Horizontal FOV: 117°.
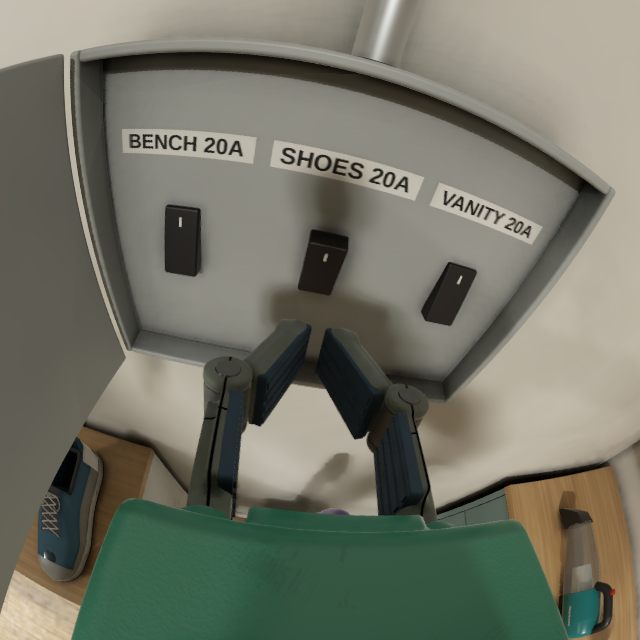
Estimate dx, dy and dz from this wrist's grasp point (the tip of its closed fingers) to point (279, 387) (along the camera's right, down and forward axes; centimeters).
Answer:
(-1.2, 0.8, -1.9)

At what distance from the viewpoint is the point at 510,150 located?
0.114 m

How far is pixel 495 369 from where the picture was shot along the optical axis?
30.3cm

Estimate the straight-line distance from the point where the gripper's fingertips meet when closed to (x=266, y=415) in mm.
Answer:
34

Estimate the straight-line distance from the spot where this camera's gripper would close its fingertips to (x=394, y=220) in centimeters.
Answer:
7.9

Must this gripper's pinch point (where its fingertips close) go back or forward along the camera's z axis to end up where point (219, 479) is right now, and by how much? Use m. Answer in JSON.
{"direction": "back", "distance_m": 0.068}

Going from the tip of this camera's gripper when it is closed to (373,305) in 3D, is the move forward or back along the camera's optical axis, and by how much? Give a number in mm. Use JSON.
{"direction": "forward", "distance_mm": 64}

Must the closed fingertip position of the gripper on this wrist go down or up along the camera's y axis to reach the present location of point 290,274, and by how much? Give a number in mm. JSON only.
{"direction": "up", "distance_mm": 41}

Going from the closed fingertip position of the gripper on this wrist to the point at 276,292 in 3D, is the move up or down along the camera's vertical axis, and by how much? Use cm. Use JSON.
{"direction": "up", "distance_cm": 3.2}

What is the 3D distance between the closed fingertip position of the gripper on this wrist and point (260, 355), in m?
0.031

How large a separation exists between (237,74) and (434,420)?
0.420 meters

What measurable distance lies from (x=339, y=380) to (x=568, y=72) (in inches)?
8.57

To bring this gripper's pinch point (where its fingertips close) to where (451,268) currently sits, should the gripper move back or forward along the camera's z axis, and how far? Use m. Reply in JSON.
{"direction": "forward", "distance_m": 0.037}

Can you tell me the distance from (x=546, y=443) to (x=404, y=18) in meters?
0.703

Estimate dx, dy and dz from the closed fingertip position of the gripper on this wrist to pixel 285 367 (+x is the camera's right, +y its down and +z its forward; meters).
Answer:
(-0.009, 0.000, -0.021)

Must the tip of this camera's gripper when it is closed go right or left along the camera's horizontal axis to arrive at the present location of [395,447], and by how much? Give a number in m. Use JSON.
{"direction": "right", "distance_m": 0.023}

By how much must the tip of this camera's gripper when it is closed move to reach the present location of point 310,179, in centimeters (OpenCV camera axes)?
(-0.2, -8.0, 0.9)

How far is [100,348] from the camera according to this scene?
0.166 metres

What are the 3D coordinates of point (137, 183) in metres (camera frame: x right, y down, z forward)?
(-0.095, -0.071, 0.134)

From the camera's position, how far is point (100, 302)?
0.156 metres
